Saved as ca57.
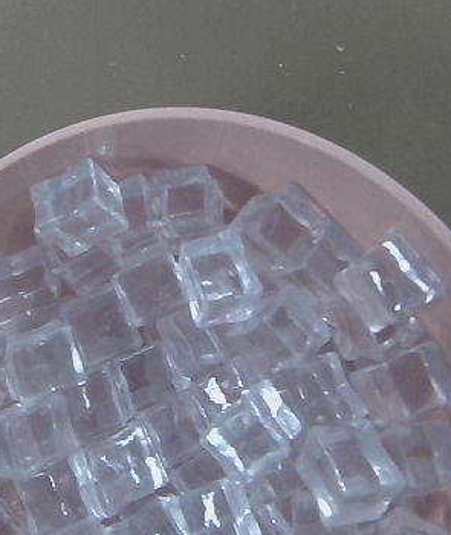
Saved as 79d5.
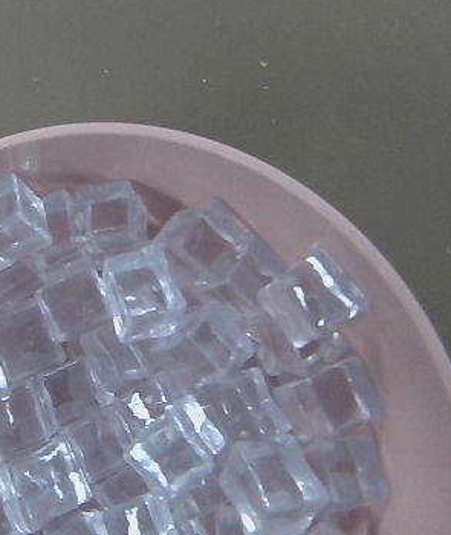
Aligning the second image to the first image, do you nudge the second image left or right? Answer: right
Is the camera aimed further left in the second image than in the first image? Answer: no
